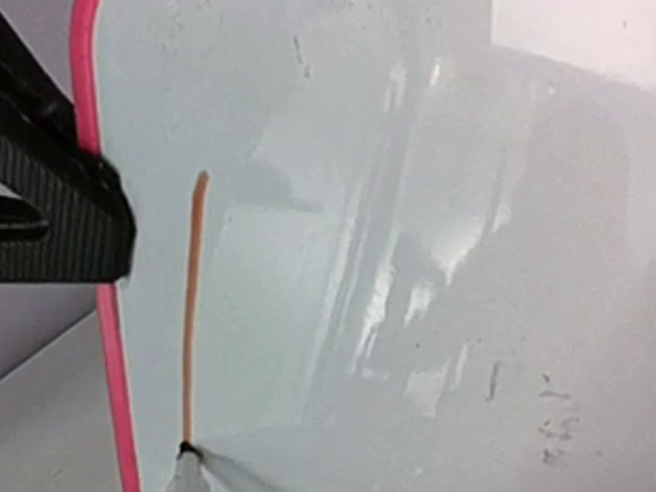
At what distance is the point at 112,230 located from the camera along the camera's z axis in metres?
0.12

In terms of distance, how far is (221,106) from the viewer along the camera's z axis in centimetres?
10.5

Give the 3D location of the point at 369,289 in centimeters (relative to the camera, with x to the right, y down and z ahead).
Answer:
(0.6, 0.6, 10.0)

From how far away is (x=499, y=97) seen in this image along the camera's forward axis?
80 millimetres

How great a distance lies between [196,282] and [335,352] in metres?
0.03

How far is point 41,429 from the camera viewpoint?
42.2cm

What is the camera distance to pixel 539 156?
0.262ft

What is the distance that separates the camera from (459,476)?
99 millimetres

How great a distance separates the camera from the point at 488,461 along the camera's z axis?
0.312ft

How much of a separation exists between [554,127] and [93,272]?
0.09 meters

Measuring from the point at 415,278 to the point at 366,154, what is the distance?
1.7 cm

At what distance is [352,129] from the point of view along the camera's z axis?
9.4 centimetres

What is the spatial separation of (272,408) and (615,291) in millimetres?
62

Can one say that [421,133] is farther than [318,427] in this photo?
No

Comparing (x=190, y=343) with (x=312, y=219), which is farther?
(x=190, y=343)

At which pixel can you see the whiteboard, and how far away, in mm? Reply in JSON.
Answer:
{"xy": [551, 335], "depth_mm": 85}

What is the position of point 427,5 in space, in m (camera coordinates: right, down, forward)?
(0.012, -0.028, 0.081)

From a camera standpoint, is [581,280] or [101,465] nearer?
[581,280]
